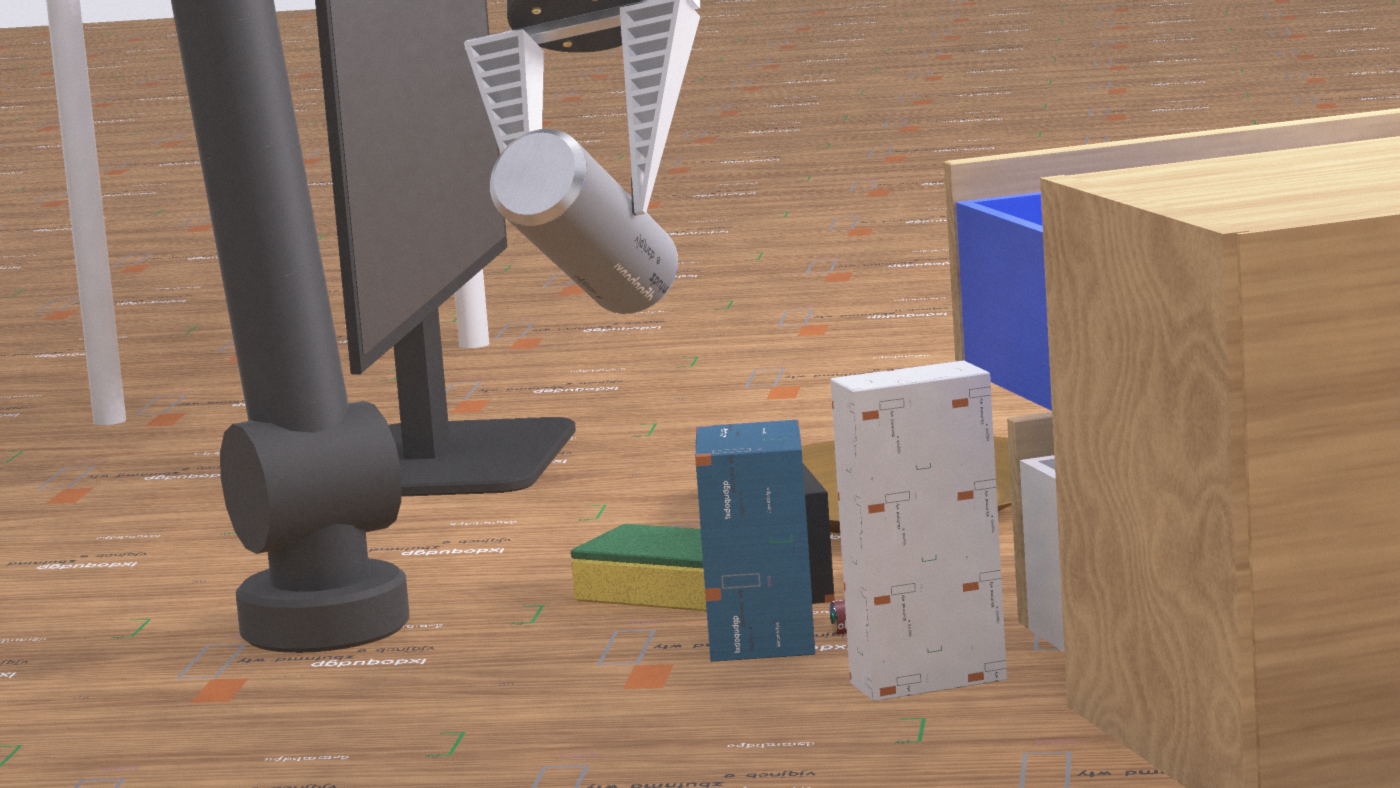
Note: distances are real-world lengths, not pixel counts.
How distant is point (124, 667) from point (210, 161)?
32.7cm

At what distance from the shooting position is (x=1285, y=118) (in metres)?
4.204

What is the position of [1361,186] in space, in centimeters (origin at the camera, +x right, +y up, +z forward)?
(34.4, 10.8, 174.0)

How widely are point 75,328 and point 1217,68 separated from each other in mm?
1992

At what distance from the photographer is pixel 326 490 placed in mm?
2123

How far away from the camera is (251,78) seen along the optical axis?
2.132 meters

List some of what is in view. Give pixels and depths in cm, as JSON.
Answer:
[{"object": "box", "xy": [754, 540], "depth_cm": 203.1}]

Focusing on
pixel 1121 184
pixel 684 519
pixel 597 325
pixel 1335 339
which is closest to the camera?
pixel 1335 339

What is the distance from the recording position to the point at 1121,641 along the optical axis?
1.818 m

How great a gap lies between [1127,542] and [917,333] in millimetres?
1230

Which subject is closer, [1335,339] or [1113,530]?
[1335,339]

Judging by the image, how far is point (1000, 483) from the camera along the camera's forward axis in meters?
2.415

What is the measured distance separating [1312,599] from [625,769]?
16.01 inches

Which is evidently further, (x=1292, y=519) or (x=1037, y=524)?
(x=1037, y=524)

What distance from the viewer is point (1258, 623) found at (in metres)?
1.667

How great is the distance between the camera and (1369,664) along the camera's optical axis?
168.9 centimetres

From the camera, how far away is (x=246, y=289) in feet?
6.999

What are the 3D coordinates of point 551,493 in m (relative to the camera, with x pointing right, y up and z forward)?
(-0.111, -0.075, 2.511)
